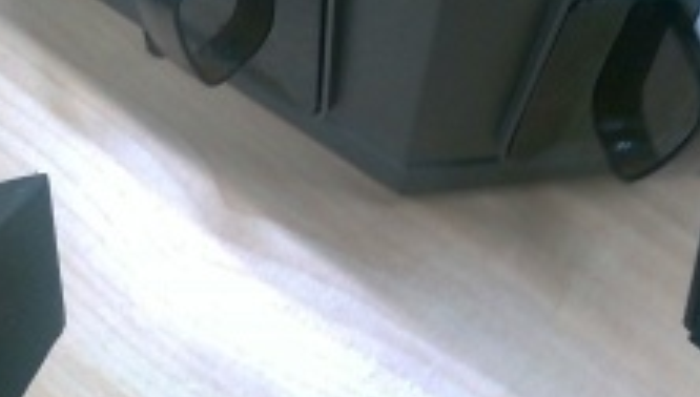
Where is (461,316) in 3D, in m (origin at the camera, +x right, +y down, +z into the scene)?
(0.037, 0.039, 0.236)

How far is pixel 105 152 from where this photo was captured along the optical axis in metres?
0.257

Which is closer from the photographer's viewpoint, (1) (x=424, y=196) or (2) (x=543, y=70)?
(2) (x=543, y=70)

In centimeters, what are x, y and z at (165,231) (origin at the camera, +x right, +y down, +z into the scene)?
(-6.6, 1.2, 24.3)

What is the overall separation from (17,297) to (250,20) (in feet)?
0.483

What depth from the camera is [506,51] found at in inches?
6.99

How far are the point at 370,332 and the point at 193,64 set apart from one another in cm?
10.4

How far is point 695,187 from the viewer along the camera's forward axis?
0.871ft

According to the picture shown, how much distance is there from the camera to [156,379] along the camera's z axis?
220 mm

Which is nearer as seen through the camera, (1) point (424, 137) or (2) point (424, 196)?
(1) point (424, 137)

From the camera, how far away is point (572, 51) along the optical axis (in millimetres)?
176

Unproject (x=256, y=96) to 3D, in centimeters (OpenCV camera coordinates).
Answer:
(-3.5, -3.9, 25.7)

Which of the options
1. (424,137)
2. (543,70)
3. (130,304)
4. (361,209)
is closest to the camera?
(543,70)

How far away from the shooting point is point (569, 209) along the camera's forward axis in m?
0.257

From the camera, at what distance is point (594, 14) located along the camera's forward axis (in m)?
0.162

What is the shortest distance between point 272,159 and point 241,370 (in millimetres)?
79

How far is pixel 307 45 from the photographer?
7.77 inches

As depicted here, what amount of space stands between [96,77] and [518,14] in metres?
0.181

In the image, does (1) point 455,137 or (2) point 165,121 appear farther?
(2) point 165,121

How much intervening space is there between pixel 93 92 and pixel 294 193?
94 millimetres

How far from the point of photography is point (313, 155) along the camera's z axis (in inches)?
10.29

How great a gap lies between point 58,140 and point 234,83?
7.2cm

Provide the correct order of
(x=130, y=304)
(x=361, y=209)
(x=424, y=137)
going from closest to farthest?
(x=424, y=137) < (x=130, y=304) < (x=361, y=209)
